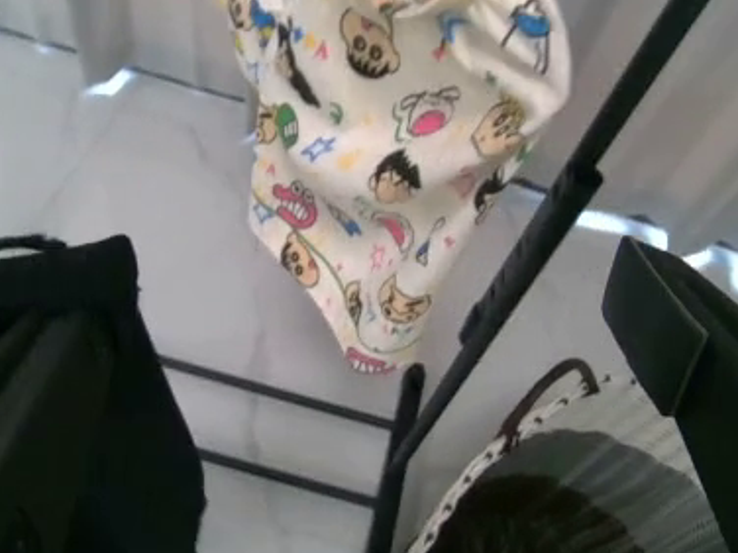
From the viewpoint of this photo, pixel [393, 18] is 0.41 m away.
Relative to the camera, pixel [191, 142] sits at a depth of 1.45 m.
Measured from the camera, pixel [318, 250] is 0.62 m away.
